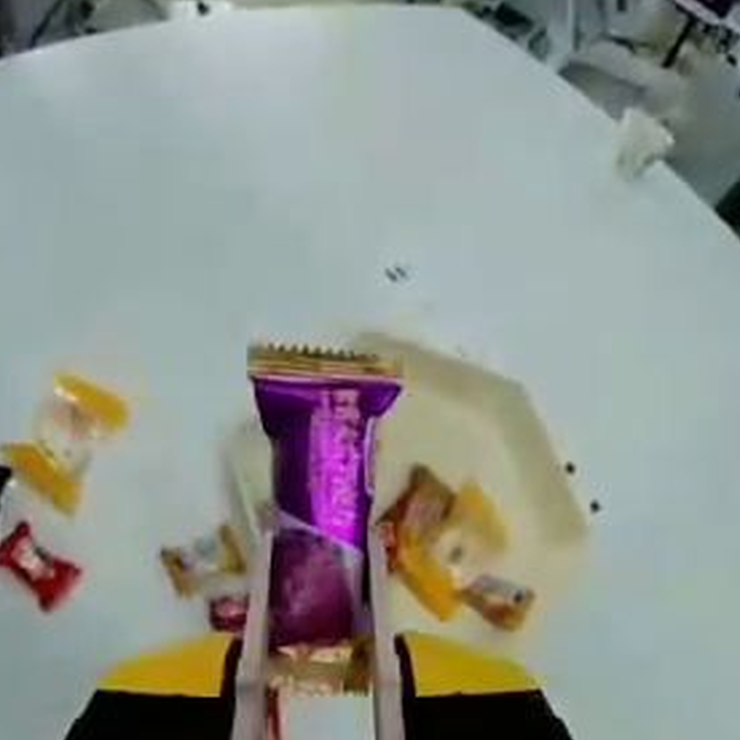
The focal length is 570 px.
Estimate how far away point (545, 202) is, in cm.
54.9
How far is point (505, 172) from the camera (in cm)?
56.0
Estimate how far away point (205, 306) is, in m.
0.38
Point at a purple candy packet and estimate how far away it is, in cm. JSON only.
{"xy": [320, 395], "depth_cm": 13.9}
